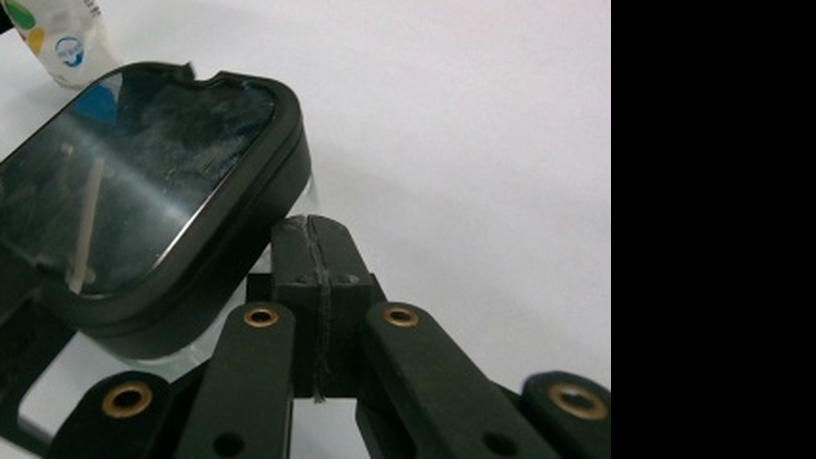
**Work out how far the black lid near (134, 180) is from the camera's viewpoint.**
roughly 10.2 centimetres

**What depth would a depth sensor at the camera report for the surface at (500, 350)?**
roughly 14.1 centimetres

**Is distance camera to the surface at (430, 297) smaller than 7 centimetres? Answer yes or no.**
no

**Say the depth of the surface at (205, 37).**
roughly 30.9 centimetres

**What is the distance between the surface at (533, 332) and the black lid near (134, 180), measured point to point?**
roughly 13.4 centimetres

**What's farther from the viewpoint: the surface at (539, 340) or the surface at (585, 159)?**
the surface at (585, 159)

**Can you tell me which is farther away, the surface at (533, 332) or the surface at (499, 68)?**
the surface at (499, 68)

